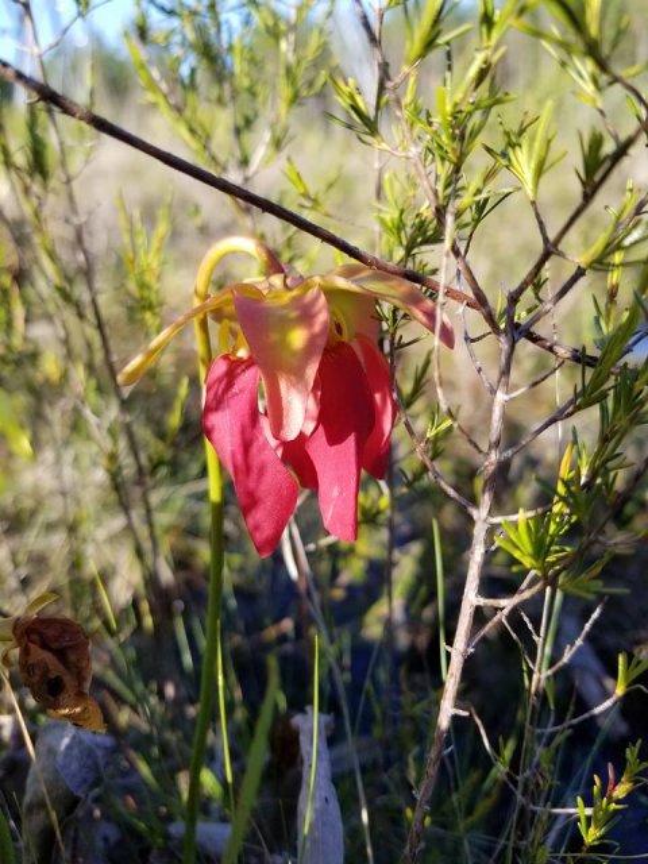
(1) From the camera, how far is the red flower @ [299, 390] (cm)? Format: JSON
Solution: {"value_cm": 25.2}
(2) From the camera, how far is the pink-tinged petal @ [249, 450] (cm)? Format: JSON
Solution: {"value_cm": 26.3}
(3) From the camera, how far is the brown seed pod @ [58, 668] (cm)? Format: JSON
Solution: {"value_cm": 26.6}
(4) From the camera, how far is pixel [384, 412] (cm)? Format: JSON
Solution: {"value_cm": 27.5}
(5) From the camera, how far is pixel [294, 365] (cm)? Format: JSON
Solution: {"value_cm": 25.2}
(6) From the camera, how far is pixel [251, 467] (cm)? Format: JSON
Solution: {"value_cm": 26.3}
